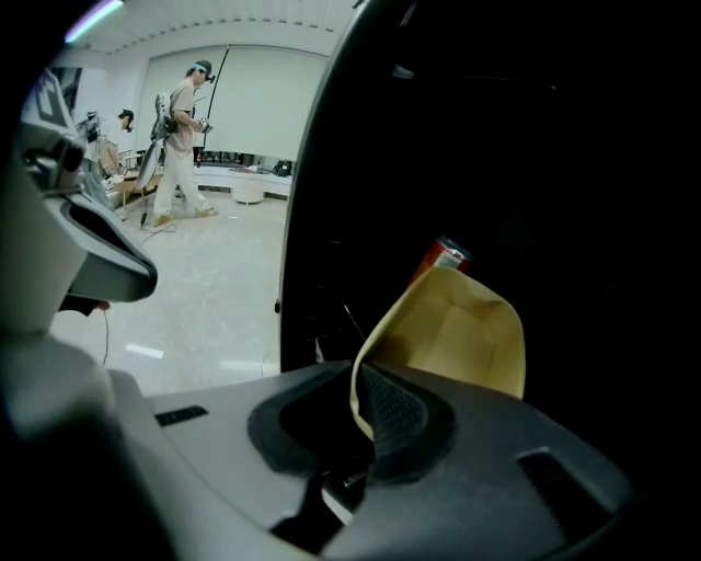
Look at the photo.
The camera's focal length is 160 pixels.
Pixel (248, 229) lies at roughly 4.8 ft from the camera.
Pixel (288, 139) lies at roughly 6.8 ft from the camera.
The real-world distance between pixel (255, 361) and the can at (443, 255) is approximately 2.6 ft.
The can at (443, 255) appears at a camera distance of 0.6 ft.
